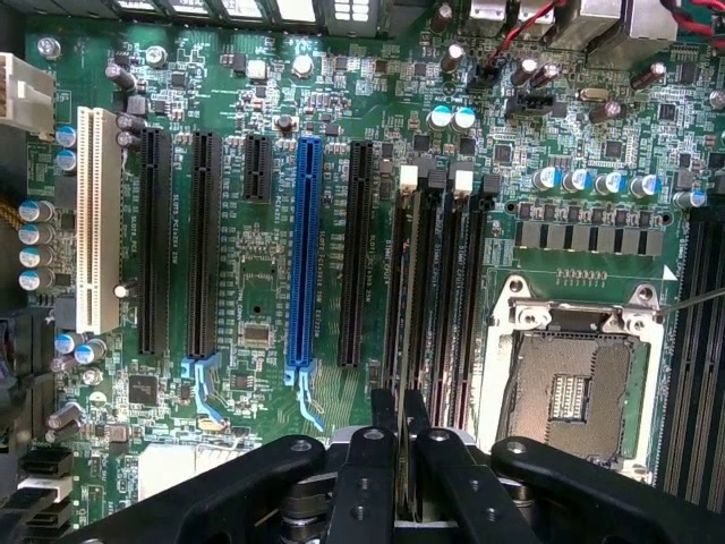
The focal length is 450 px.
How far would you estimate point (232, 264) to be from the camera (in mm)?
185

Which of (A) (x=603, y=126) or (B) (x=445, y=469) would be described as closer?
(B) (x=445, y=469)

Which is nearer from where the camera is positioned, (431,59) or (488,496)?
(488,496)

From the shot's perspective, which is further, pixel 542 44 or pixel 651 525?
pixel 542 44

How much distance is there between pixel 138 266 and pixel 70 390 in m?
0.063

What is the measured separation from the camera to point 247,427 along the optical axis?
192 millimetres

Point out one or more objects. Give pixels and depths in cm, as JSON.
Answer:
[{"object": "motherboard", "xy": [259, 283], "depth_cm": 18.6}, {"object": "ram", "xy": [400, 341], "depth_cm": 18.7}, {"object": "bare CPU socket", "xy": [572, 385], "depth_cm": 19.1}]

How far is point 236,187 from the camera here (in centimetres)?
18.3

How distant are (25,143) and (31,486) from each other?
0.142 metres

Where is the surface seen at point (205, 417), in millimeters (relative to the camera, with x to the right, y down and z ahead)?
(-67, 61, 191)

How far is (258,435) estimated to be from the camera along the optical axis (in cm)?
19.2

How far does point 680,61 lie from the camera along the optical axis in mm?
181

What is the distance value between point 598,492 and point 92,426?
19.5 centimetres

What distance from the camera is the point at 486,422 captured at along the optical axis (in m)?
0.192

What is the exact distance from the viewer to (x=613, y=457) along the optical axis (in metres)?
0.194

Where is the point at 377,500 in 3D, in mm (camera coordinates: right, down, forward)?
(3, 39, 78)

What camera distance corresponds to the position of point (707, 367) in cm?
18.9

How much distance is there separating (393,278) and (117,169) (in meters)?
0.119
